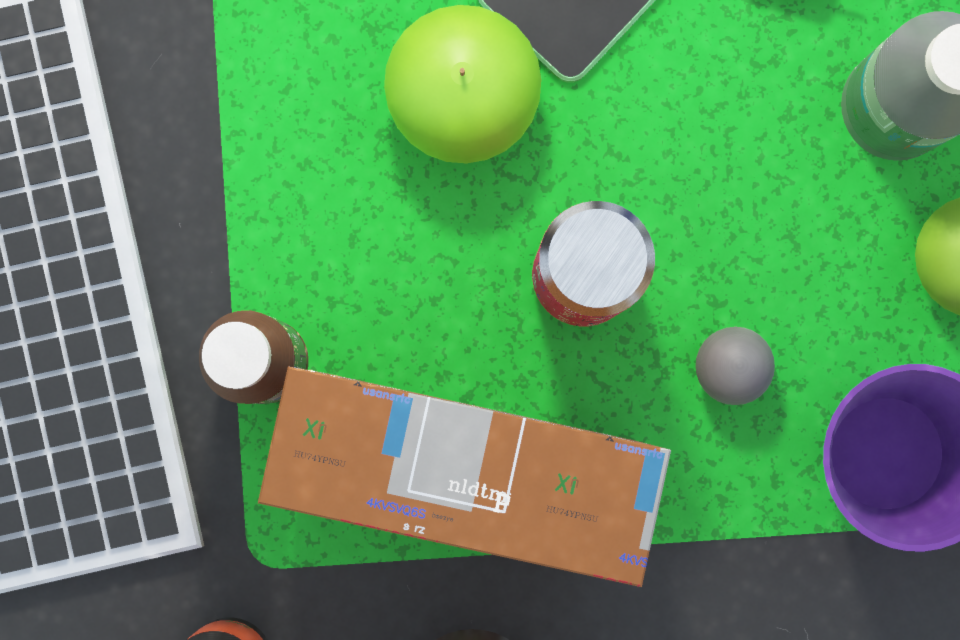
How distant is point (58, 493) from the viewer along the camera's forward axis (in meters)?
1.093

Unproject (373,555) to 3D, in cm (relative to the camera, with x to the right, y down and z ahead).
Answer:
(-5.5, 12.1, 110.5)

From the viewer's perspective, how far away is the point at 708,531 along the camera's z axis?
1106 millimetres

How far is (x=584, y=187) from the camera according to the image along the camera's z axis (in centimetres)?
111.2

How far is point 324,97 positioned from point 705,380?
9.64 inches

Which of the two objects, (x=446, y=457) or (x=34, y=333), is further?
(x=34, y=333)

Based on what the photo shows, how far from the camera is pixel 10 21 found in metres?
1.099

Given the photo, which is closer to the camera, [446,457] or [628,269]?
[446,457]

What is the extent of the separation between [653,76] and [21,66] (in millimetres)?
325

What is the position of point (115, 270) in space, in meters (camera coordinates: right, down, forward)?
(-0.186, -0.025, 1.095)

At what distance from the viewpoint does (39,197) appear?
1096 mm

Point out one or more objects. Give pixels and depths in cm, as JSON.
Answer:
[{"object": "ball", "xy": [735, 365], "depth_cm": 106.9}, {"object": "cup", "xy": [899, 457], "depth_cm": 110.3}]

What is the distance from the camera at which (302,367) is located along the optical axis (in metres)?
1.074

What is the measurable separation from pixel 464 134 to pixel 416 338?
0.119m

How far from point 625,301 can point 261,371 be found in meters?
0.168

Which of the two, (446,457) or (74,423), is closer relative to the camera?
(446,457)

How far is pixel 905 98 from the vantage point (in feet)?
3.265

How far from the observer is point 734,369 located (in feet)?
3.508
